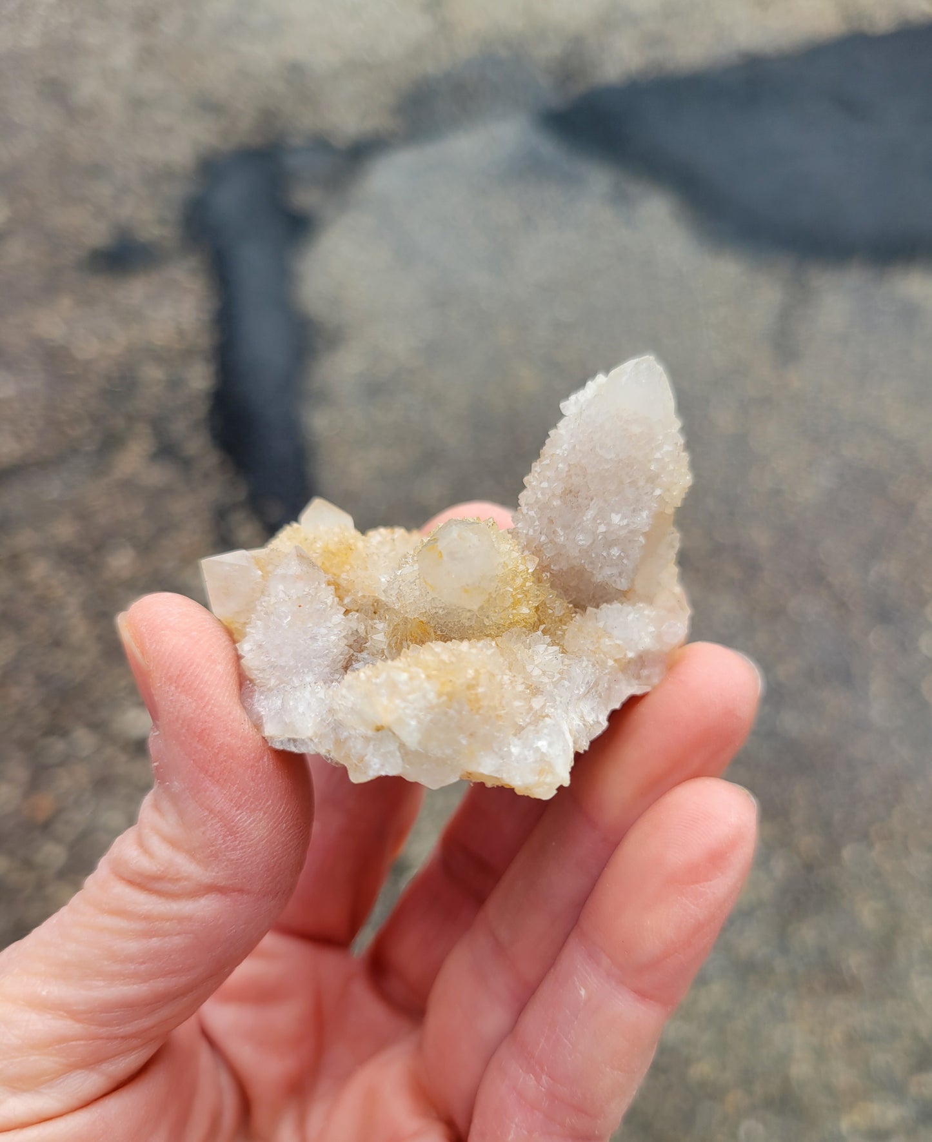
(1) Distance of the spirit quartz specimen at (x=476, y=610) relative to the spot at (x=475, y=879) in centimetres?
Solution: 6.6 centimetres
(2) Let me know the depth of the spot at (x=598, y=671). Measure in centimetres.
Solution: 15.2 centimetres
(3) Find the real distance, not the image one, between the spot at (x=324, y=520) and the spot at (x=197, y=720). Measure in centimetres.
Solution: 3.5 centimetres
